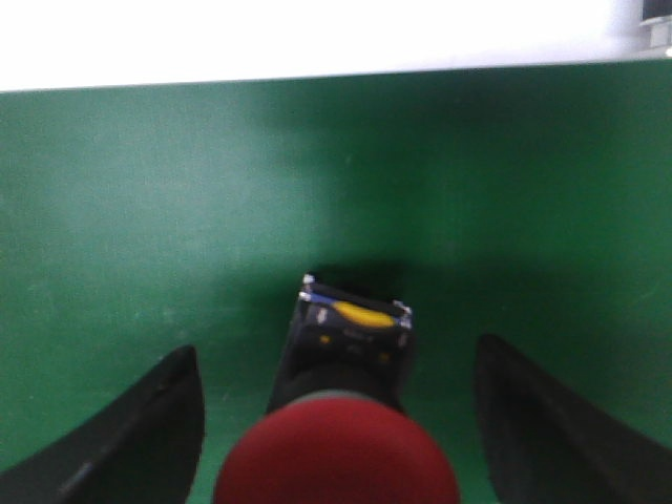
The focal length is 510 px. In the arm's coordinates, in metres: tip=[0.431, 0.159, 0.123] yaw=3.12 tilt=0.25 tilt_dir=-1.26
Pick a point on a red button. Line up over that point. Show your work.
Red button: at (339, 462)
Where the gripper would land: (342, 380)
Offset right in the image ≈ 0.002 m
Offset up in the image ≈ 0.002 m
Image right, in the arm's axes = (cos(yaw), sin(yaw)) = (cos(3.12), sin(3.12)) = (-1.000, 0.022)
Image up, in the arm's axes = (-sin(yaw), cos(yaw)) = (-0.022, -1.000)
Move = offset right × image right + offset up × image up = 0.002 × (-1.000, 0.022) + 0.002 × (-0.022, -1.000) = (-0.002, -0.002) m
New position = tip + move = (0.431, 0.159) + (-0.002, -0.002) = (0.429, 0.157) m
Length of the move = √((-0.002)² + (-0.002)²) = 0.003 m
Lined up before the move (within 0.02 m)? 0.003 < 0.02, so yes
